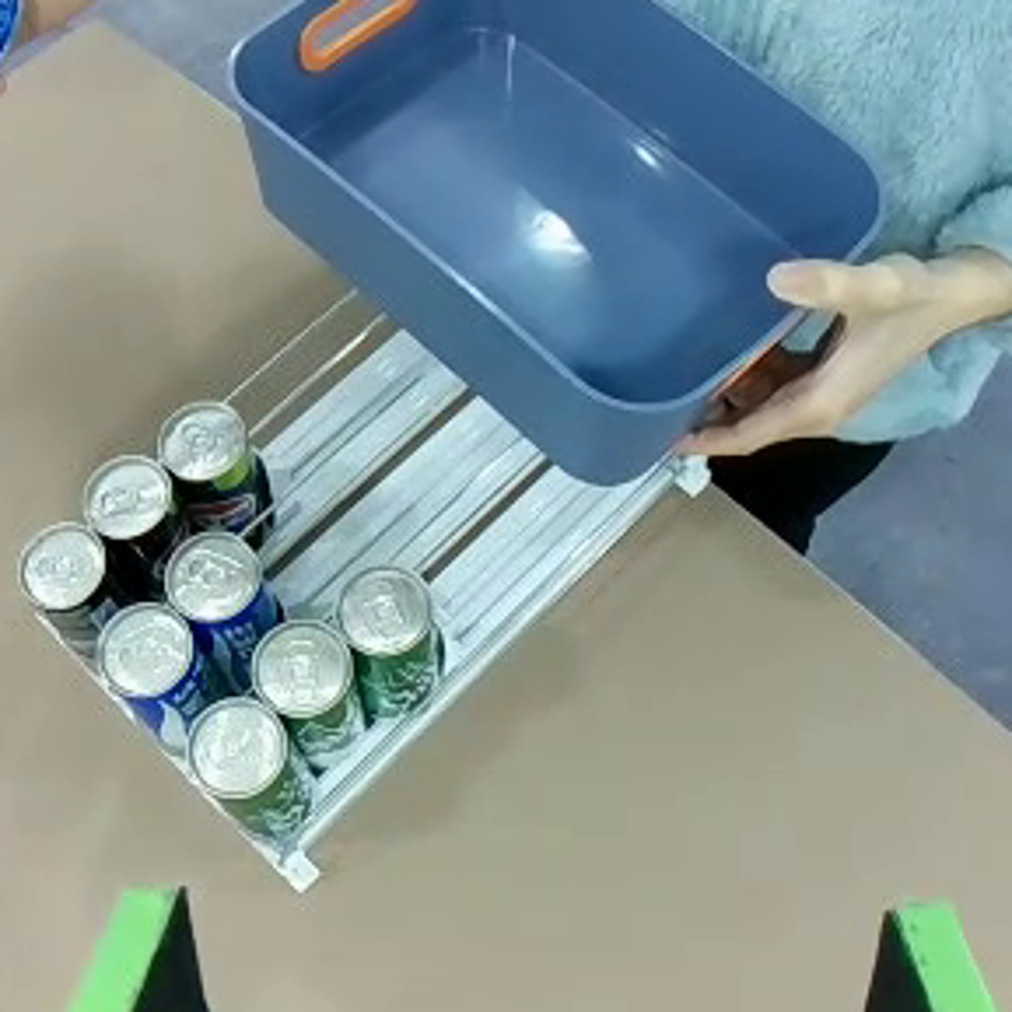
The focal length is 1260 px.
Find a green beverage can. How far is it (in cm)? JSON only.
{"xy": [386, 618], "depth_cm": 64.5}
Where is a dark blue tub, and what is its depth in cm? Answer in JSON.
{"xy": [495, 134], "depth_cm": 67.1}
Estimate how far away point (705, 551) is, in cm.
81.5
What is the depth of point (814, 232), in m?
0.626
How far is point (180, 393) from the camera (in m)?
0.853
